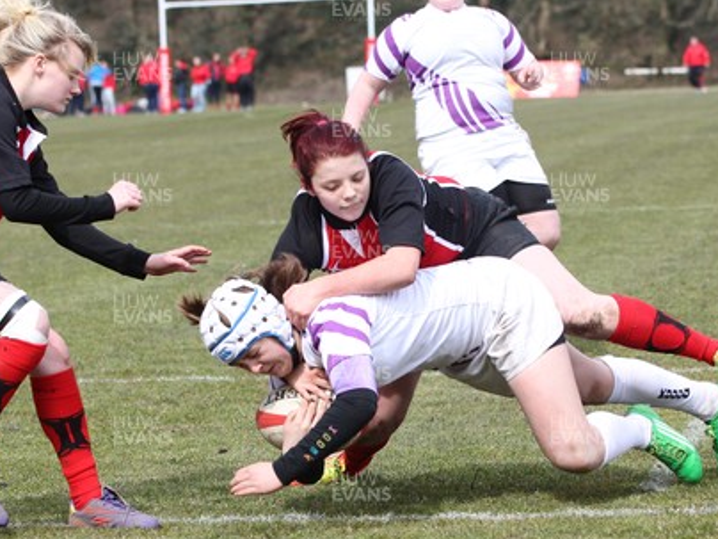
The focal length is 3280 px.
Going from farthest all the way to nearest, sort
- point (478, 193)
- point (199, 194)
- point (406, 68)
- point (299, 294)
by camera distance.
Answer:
point (199, 194) → point (406, 68) → point (478, 193) → point (299, 294)

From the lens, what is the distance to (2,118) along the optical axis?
1038 centimetres

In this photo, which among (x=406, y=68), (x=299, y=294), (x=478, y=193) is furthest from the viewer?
(x=406, y=68)

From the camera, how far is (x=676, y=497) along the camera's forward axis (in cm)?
1098

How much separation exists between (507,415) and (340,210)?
398cm

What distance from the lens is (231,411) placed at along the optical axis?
15000 millimetres

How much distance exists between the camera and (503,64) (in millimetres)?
16627

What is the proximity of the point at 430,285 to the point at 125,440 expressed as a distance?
344 cm

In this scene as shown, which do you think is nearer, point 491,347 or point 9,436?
point 491,347

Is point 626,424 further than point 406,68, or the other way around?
point 406,68

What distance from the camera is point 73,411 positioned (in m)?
10.9

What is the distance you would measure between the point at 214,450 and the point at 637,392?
7.31 feet

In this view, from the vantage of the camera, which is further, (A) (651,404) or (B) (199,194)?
(B) (199,194)

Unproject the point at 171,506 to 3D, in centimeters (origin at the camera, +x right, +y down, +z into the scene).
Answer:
(-65, 82, 1137)

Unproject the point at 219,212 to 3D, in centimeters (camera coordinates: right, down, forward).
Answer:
(-147, -60, 3467)

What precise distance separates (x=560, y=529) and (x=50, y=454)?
3683mm

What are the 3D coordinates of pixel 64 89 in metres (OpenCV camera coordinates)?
(-0.96, -0.59, 10.73)

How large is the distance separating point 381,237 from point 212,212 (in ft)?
79.3

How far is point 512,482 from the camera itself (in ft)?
38.4

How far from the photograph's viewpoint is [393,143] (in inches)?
2080

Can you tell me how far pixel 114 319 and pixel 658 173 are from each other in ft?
68.2

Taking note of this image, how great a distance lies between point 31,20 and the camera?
10721 mm

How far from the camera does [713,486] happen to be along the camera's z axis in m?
11.3
